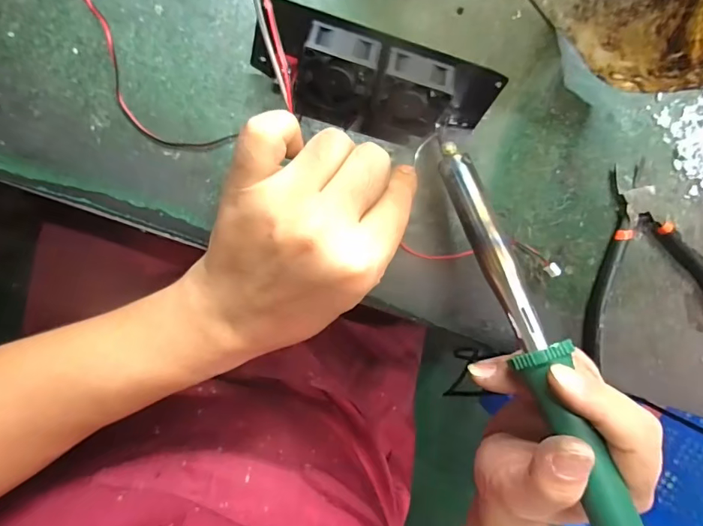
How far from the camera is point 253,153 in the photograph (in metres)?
0.190

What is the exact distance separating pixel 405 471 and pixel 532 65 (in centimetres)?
42.8

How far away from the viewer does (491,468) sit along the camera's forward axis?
0.251 m

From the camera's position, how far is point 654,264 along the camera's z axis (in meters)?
0.329

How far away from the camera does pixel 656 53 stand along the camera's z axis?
0.819 feet

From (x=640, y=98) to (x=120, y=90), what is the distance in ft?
1.144

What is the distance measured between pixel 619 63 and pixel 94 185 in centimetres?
33.2

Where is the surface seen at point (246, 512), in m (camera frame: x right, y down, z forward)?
(-0.067, 0.157, 0.278)

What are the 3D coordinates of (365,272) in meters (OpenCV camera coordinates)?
(0.006, 0.004, 0.200)

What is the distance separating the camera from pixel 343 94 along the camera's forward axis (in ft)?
0.800

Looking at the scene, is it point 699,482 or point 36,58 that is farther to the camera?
point 699,482

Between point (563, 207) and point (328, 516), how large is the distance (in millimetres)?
265

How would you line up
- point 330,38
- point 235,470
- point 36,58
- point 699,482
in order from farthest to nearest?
point 699,482 > point 235,470 > point 36,58 > point 330,38

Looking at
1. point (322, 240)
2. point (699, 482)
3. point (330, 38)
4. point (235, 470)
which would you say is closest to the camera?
point (322, 240)

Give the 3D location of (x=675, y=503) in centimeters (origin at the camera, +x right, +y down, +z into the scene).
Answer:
(58.0, 43.2, 81.5)

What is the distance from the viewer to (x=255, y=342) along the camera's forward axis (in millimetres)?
226

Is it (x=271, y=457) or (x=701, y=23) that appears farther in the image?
(x=271, y=457)

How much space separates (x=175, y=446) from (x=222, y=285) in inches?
5.94

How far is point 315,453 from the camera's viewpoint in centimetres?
34.5

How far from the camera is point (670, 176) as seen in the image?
12.78 inches

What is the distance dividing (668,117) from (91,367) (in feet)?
1.337

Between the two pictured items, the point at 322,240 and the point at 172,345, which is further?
the point at 172,345

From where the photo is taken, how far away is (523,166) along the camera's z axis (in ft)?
0.983
